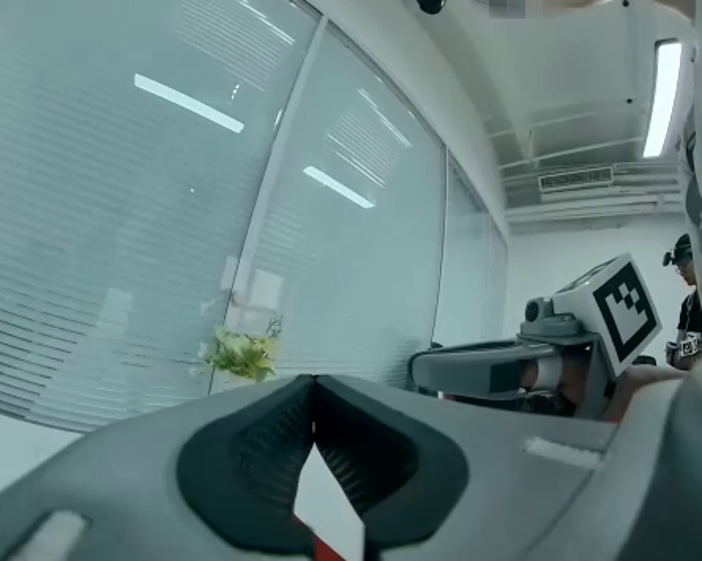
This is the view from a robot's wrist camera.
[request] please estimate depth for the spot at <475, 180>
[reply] 1.87 metres.
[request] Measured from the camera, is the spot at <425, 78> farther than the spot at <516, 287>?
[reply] Nope.
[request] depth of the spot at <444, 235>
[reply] 1.36 metres.
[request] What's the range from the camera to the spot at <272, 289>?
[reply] 0.59 metres.
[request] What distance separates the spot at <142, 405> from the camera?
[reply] 0.36 metres.
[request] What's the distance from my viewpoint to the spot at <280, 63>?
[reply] 0.55 metres.
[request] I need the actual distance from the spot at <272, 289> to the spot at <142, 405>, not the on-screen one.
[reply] 0.41 metres.
